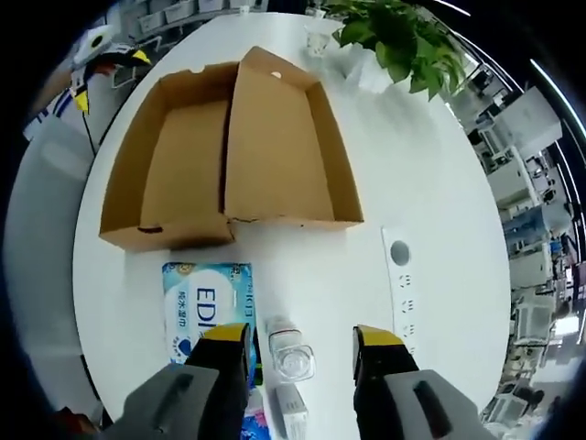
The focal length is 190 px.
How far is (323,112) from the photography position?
11.05 inches

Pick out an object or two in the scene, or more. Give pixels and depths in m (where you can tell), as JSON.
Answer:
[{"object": "white power strip", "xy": [403, 289], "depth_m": 0.269}, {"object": "open cardboard shoe box", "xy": [229, 151], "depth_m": 0.164}, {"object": "white round bench", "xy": [439, 183], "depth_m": 0.357}, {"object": "blue tissue pack", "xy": [206, 307], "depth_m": 0.151}, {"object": "round white table", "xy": [430, 211], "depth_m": 0.325}, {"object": "small clear bottle", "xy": [291, 353]}]

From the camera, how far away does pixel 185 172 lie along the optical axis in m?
0.238

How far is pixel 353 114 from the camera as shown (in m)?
0.346

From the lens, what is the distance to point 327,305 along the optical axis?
0.240 m

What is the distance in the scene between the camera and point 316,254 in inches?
9.97

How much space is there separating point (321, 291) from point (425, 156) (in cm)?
39.8

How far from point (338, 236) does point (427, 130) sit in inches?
17.96

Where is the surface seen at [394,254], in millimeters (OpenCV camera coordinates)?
(144, 29, 279)

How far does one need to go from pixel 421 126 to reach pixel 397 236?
0.385 meters

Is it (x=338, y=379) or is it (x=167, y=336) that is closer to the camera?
(x=167, y=336)

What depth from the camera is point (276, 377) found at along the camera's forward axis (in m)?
0.201

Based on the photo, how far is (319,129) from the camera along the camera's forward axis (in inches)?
11.34

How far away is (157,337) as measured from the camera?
0.584 ft

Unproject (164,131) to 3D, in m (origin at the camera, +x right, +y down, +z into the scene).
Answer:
(-0.249, -0.189, 0.245)

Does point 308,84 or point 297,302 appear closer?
point 297,302

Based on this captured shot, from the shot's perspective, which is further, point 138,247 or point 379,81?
point 379,81
